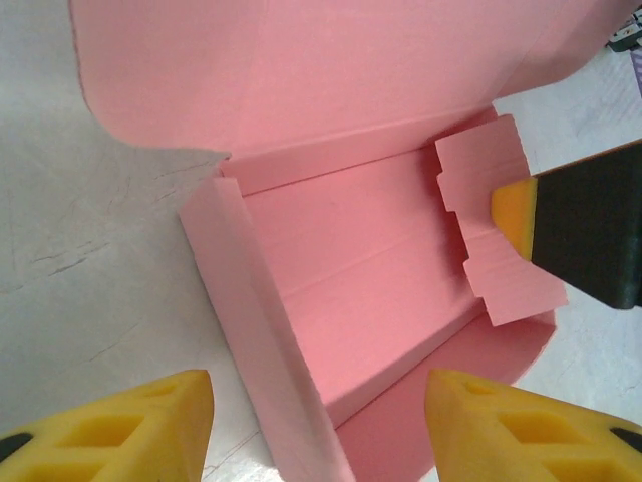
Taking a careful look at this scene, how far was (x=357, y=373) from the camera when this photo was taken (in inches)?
6.64

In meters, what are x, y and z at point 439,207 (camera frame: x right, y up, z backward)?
(0.067, 0.019, -0.211)

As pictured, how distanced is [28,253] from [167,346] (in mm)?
48

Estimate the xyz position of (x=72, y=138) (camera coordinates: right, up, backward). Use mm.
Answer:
(-75, 32, -120)

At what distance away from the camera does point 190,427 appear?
3.10 inches

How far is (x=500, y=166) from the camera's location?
0.607 feet

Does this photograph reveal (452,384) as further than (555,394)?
No

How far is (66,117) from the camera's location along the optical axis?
0.393 feet

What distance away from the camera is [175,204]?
0.135m

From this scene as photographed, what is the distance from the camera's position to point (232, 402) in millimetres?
137

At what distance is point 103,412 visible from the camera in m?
0.070

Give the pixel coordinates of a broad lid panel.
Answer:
[302,70]

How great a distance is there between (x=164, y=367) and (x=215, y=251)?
4.5 centimetres

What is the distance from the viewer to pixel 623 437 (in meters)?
0.061

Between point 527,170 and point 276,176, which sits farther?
point 527,170

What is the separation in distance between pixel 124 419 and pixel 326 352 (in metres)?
0.100

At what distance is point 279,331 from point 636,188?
12.3 centimetres

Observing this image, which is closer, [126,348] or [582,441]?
[582,441]
